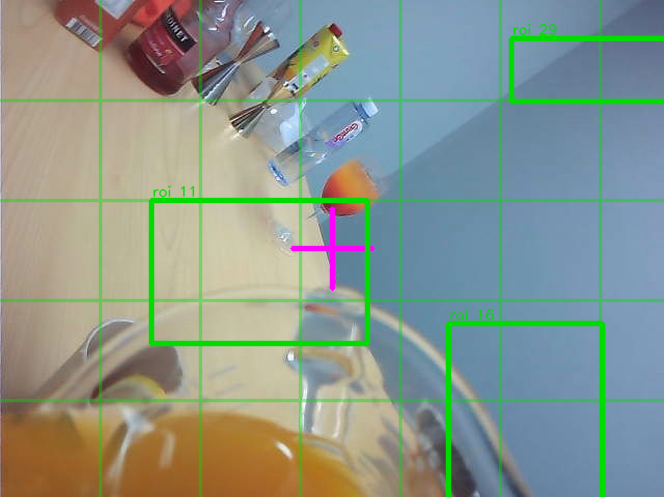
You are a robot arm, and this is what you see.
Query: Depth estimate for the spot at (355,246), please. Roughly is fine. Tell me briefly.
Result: Roughly 8 ft from the viewpoint.
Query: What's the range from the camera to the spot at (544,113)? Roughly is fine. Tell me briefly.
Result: Around 7 ft.
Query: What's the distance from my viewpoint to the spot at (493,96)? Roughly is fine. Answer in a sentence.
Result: It's 8 ft away.
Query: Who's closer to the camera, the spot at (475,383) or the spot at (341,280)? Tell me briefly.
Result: The spot at (475,383), I think.
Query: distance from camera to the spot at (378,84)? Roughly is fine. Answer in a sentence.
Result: It's about 7 ft away.
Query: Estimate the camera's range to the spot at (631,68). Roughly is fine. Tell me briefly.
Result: 7 ft from the camera.
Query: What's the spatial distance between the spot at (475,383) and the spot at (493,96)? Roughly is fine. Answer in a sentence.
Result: It comes to 5 ft.
